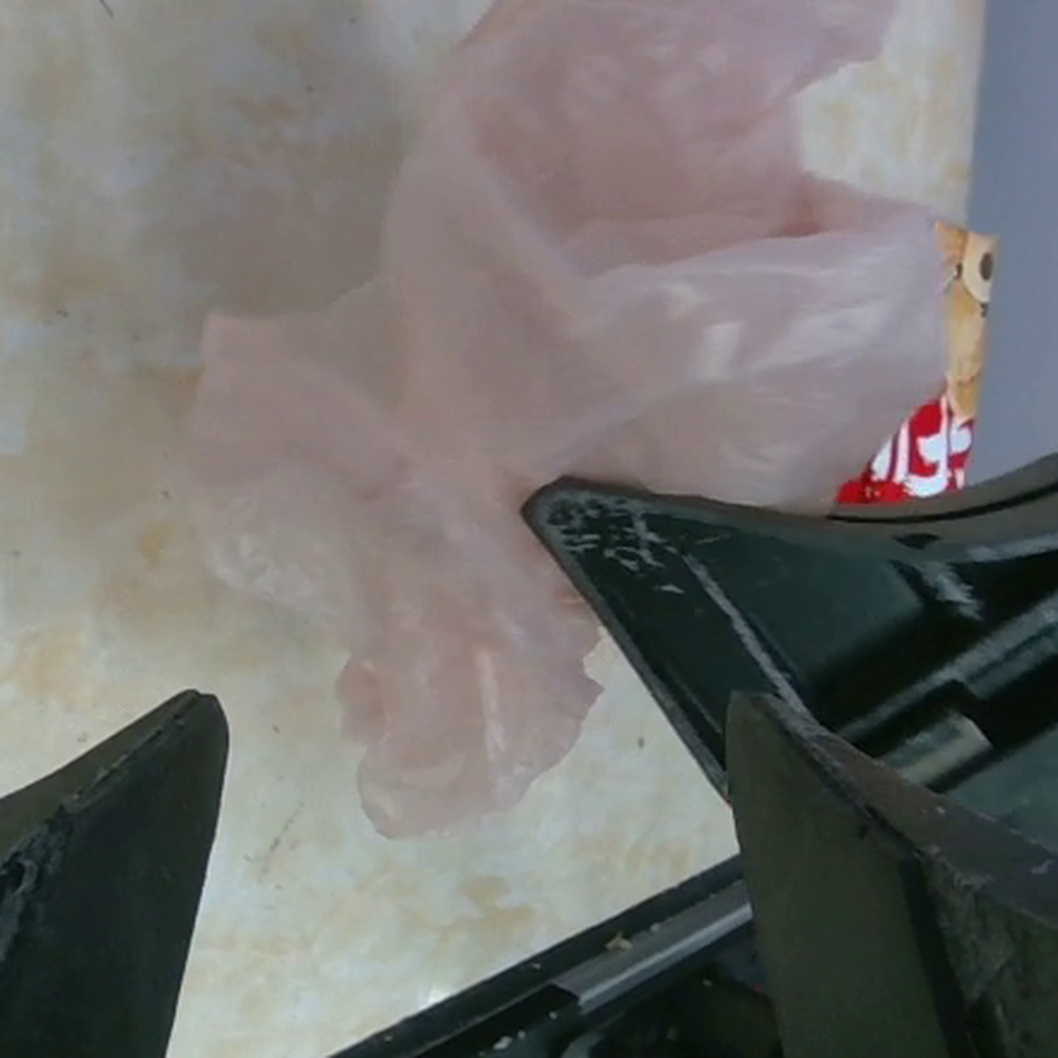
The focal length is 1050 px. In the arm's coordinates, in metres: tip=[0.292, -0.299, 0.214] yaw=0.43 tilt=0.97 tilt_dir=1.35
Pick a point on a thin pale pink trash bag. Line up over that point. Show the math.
Thin pale pink trash bag: pixel (748, 372)
Going straight down, the gripper lands at: (9, 564)
Offset right in the image ≈ 0.086 m
Offset up in the image ≈ 0.051 m
Image right, in the arm's axes = (cos(yaw), sin(yaw)) = (cos(0.43), sin(0.43)) = (0.909, 0.417)
Image up, in the arm's axes = (-sin(yaw), cos(yaw)) = (-0.417, 0.909)
Move = offset right × image right + offset up × image up = 0.086 × (0.909, 0.417) + 0.051 × (-0.417, 0.909) = (0.057, 0.082) m
Goal = tip + move = (0.292, -0.299) + (0.057, 0.082) = (0.349, -0.217) m
Distance to move = √(0.057² + 0.082²) = 0.100 m
Lined up already (within 0.02 m)? 0.100 ≥ 0.02, so no
